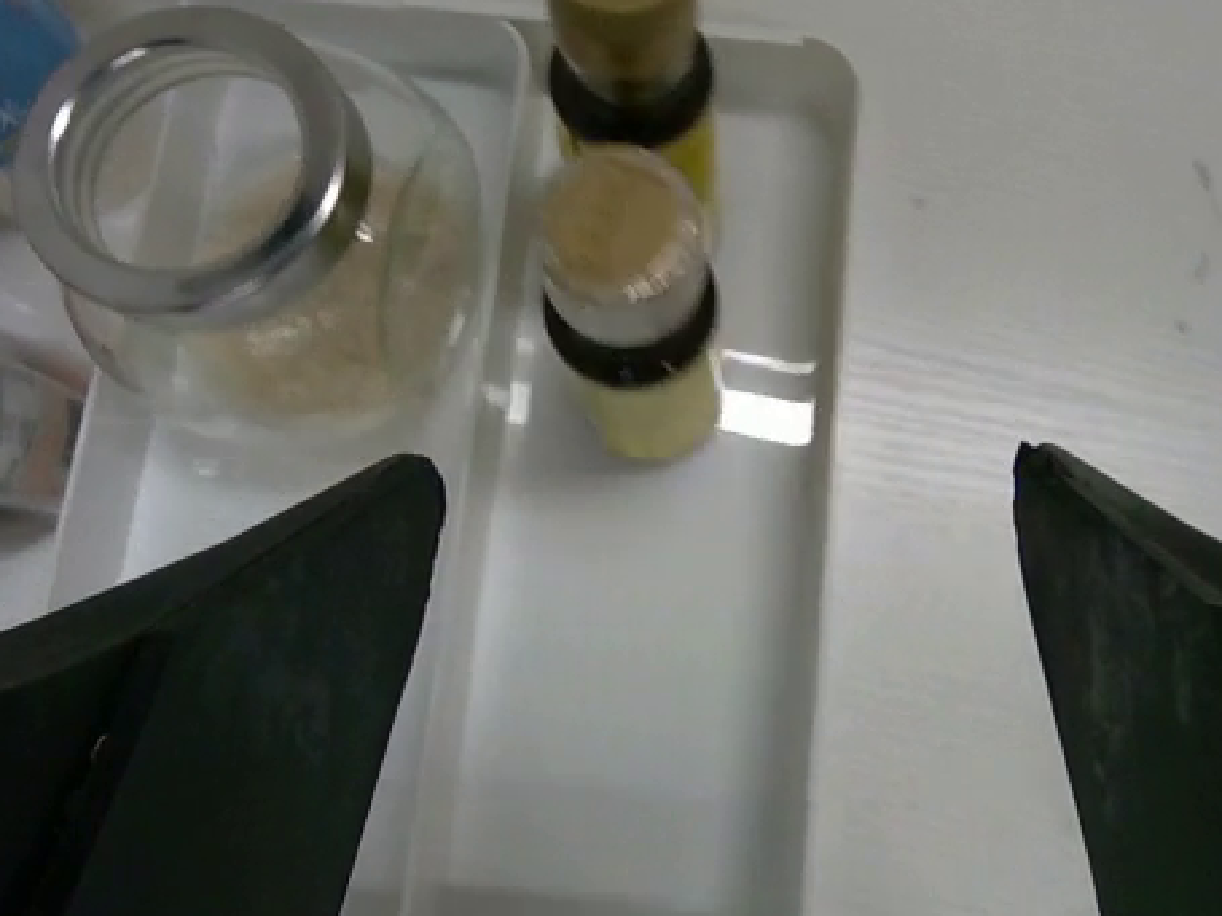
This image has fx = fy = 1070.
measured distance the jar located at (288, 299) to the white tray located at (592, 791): 16 centimeters.
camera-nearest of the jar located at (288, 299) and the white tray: The jar.
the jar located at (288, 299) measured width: 11 centimeters.
